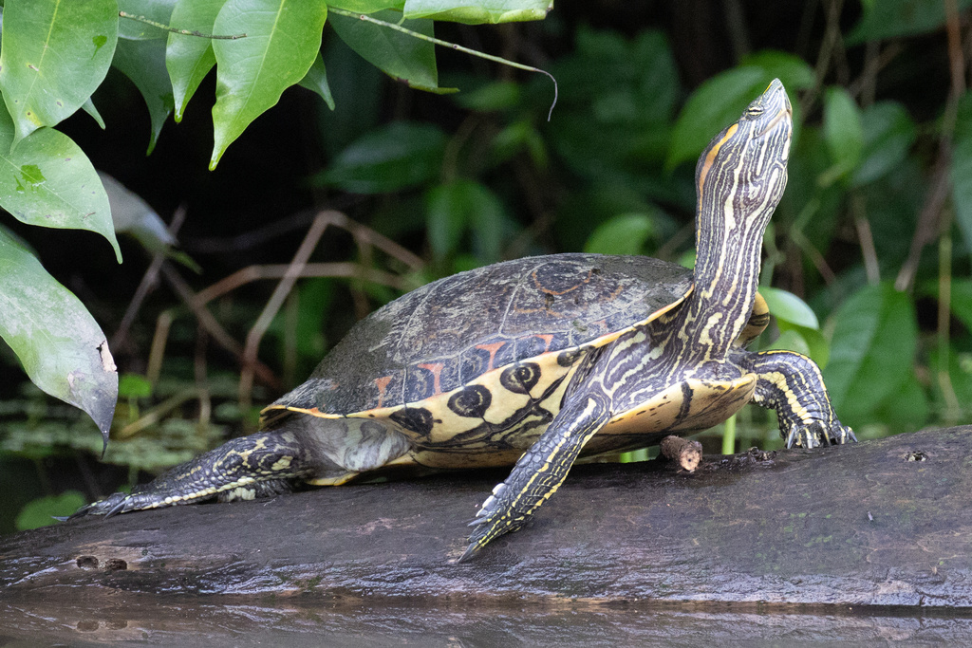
- distance from camera to the turtle shell?
- about 51.9 centimeters
- Compute the depth of the twig at [452, 46] in camera coordinates.
- about 44.1 centimeters
- Could you work out the distance between the turtle shell at [485, 338] and the twig at [452, 46]?
- about 14.0 centimeters
- How far does the spot at pixel [461, 306] lie from the point of view of this shot?
- about 54.2 centimeters
- What's the range from the camera to the spot at pixel [418, 531]?
- about 49.3 centimeters
- From where this photo was taken, how far away is the spot at pixel [608, 365]?
- about 51.6 centimeters
- distance from camera to the spot at pixel [489, 334]?
- about 52.0 centimeters
